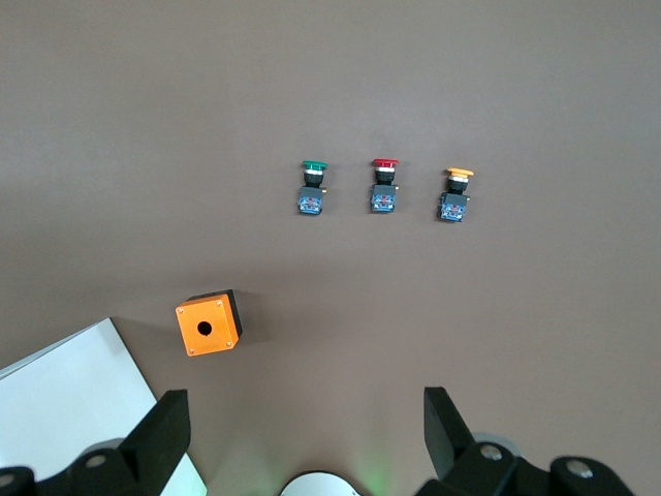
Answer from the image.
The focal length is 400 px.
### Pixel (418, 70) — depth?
about 0.593 m

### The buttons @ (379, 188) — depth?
about 0.594 m

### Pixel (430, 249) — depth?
about 0.636 m

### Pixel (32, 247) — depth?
about 0.644 m

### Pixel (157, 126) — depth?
about 0.612 m

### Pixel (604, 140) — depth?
about 0.605 m

